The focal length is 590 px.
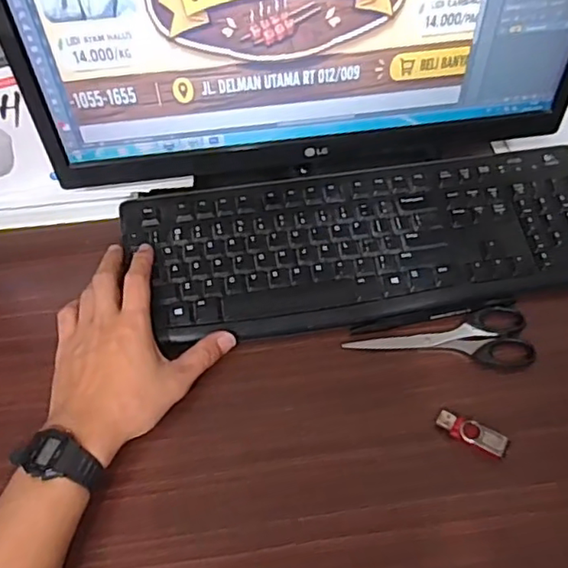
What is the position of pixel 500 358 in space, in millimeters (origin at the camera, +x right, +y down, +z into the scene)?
(179, 64, 486)

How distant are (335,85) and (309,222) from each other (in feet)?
0.41

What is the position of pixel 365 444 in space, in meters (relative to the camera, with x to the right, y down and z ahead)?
(0.062, 0.124, 0.444)

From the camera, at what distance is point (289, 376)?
1.570ft

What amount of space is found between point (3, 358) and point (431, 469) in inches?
14.58

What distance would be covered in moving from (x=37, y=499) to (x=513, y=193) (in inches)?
18.84

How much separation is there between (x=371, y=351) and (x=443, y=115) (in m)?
0.21

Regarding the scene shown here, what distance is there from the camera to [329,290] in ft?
1.68

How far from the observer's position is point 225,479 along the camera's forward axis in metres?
0.43

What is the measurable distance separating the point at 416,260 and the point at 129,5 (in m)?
0.30

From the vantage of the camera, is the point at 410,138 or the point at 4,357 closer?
the point at 4,357

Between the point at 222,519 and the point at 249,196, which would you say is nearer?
the point at 222,519

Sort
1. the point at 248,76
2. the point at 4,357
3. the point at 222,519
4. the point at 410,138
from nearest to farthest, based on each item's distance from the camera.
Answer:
the point at 222,519 → the point at 248,76 → the point at 4,357 → the point at 410,138

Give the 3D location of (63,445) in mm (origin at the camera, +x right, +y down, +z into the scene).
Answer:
(-149, 110, 390)

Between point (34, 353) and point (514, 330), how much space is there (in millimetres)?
416

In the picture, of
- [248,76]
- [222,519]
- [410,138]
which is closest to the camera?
[222,519]

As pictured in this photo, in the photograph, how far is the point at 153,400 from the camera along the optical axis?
443mm

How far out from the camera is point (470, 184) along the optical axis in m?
0.57

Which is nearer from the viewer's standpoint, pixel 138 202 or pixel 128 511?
pixel 128 511

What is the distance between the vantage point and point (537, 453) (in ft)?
1.43

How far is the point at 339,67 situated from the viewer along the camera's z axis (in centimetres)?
46.3

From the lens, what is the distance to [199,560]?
0.40 meters

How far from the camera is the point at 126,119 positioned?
1.547 ft
